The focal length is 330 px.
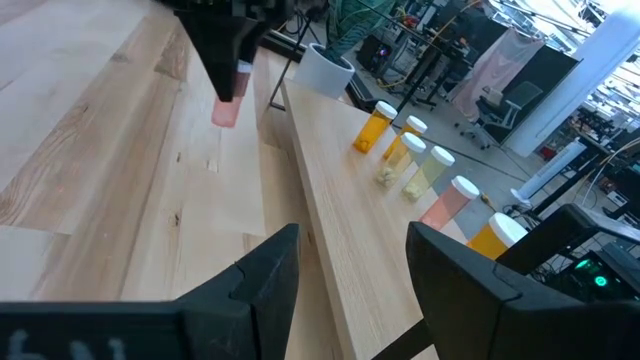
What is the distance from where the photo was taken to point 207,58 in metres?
0.270

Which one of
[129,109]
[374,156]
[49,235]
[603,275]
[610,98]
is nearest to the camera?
[49,235]

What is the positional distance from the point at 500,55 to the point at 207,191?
4.476 m

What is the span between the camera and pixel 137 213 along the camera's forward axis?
0.237 meters

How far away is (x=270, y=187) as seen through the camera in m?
0.336

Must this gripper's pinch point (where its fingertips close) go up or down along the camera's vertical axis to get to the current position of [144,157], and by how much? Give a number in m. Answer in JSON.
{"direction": "up", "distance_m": 0.040}

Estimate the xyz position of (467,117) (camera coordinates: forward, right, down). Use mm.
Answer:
(4227, 1876, -848)

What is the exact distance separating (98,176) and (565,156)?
3781 millimetres

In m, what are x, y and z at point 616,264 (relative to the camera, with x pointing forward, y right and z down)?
(1.959, 1.787, 0.505)

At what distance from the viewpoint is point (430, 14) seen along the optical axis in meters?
3.712

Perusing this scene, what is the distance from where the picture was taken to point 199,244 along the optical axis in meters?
0.242

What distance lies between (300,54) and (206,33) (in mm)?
473

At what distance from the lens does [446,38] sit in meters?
3.931

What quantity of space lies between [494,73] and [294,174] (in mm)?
4343

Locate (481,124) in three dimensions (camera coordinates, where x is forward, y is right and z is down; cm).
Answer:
(415.5, 202.6, -74.4)

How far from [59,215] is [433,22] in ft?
13.861

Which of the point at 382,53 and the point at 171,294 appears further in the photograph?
the point at 382,53

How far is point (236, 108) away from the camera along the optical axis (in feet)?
1.003

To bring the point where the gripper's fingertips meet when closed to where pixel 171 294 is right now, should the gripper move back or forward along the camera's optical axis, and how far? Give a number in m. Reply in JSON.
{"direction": "forward", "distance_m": 0.095}

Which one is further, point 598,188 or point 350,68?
point 598,188

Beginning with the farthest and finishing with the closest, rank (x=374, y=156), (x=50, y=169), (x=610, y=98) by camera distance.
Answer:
(x=610, y=98) > (x=374, y=156) > (x=50, y=169)

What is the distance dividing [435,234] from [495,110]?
14.950 ft

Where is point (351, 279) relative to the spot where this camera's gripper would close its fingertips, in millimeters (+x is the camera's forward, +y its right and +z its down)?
(116, 8, 50)

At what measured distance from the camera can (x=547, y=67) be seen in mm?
3659

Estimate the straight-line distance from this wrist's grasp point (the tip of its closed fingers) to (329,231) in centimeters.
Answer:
14.7

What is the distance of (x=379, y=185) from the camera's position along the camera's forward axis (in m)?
0.357

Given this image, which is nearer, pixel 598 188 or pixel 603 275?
pixel 603 275
